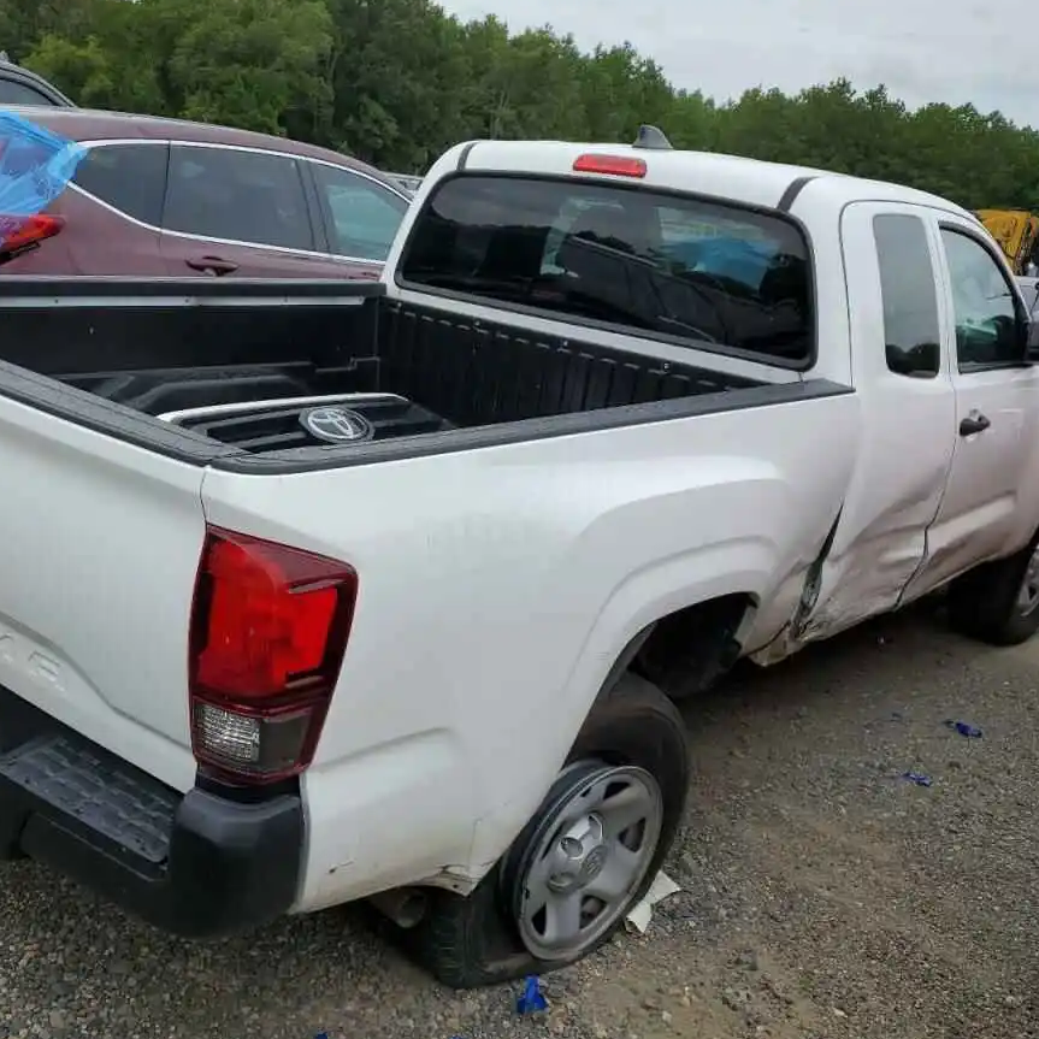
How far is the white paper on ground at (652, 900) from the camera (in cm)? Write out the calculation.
Opposite edges: (672, 878), (630, 930)
Actual size ~ 17.9 cm
Size in the image = sqrt((672 - 630)**2 + (930 - 878)**2) = 67 px
Focal length ~ 1220 px
Depth = focal length * actual size / size in the image = 1220 * 17.9 / 67 = 325.9 cm
